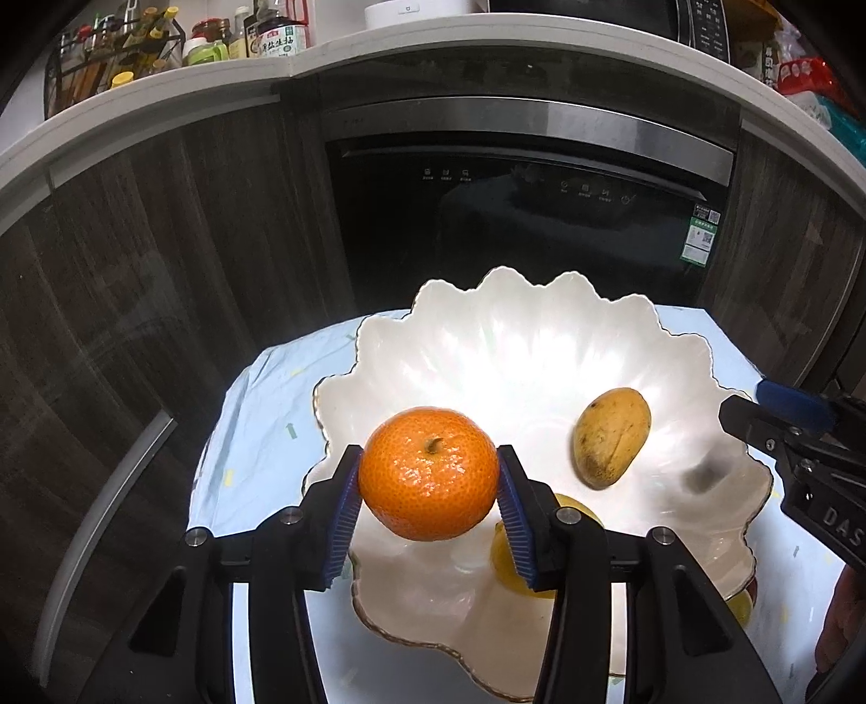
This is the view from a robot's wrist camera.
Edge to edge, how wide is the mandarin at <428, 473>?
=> Approximately 4.3 cm.
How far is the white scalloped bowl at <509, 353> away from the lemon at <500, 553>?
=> Approximately 16.2 cm.
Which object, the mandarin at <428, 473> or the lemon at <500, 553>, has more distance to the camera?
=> The lemon.
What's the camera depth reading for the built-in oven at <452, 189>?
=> Approximately 41.9 cm.
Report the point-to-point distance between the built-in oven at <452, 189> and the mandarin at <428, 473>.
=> Approximately 43.3 cm.
